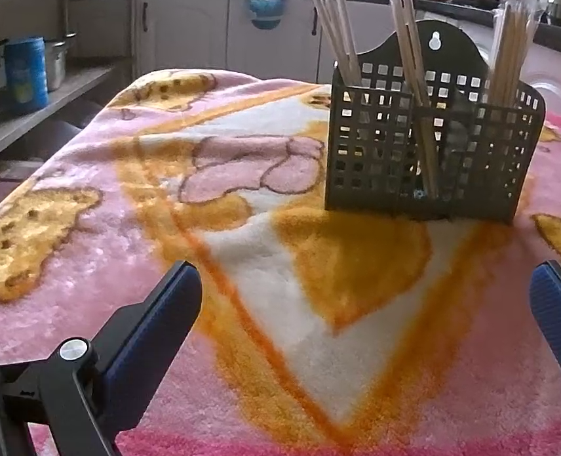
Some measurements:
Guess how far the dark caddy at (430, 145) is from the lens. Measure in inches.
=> 11.8 in
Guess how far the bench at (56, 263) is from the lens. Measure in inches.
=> 10.4 in
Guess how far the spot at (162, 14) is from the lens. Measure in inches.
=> 59.7 in
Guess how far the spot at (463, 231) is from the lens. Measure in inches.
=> 12.3 in
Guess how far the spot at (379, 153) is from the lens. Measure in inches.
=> 12.3 in
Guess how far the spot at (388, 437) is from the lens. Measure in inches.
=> 6.7 in
